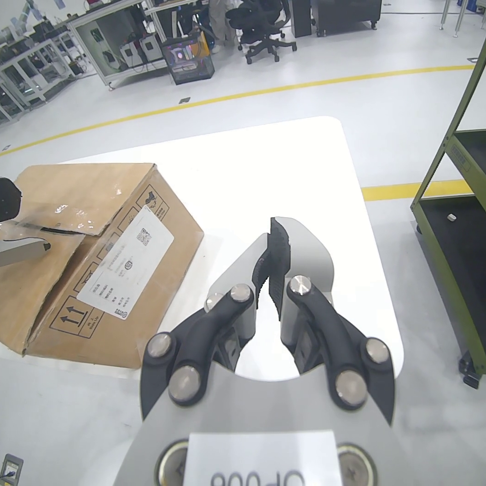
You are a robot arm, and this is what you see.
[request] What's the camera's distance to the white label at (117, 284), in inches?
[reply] 9.9in
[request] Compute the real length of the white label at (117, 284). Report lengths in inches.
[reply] 4.9in
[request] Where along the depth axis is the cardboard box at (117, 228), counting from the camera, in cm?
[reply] 24.4cm
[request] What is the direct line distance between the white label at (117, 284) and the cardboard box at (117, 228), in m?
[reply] 0.065m
